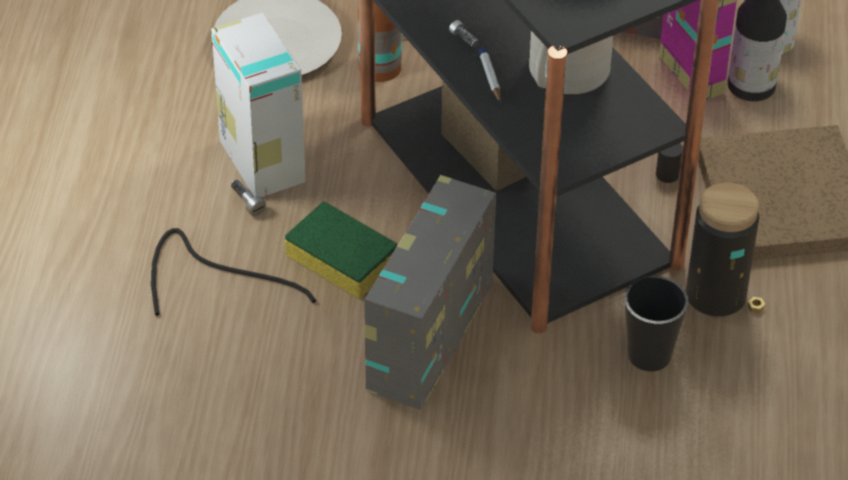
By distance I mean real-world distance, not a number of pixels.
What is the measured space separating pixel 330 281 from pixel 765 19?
0.601 m

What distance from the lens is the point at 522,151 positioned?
8.472ft

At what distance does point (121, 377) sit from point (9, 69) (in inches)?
20.26

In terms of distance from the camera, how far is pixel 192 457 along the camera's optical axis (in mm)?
2568

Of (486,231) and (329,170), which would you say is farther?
(329,170)

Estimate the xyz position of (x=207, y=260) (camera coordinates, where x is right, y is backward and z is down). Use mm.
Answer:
(-244, -2751, 23)

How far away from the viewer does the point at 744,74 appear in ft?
9.562

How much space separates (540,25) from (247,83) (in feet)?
1.372

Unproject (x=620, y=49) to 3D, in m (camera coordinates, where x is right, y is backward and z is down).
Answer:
(0.242, -3.002, -0.234)

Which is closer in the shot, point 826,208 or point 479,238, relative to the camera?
point 479,238

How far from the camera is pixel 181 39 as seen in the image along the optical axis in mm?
3007

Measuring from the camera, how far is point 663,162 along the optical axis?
2.826 m

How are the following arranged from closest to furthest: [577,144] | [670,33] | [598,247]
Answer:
1. [577,144]
2. [598,247]
3. [670,33]

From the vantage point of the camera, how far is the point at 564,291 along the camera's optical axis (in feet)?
8.921

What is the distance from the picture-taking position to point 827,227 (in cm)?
277.0

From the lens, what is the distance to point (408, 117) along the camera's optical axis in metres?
2.905

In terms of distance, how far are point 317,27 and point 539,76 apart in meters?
0.503
